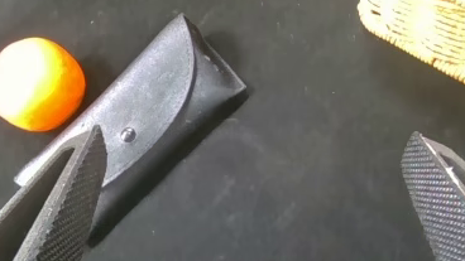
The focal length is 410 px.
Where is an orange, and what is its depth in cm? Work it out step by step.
Location: (37, 80)
Endpoints: (1, 51), (67, 117)
Size in pixels = √((67 − 1)² + (117 − 51)²) = 93 px
Physical size ≈ 7.5 cm
Distance from the camera = focal length × physical size ÷ size in pixels = 410 × 7.5 ÷ 93 = 33.1 cm
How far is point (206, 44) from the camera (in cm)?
30.0
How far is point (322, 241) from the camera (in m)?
0.232
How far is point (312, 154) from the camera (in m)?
0.253
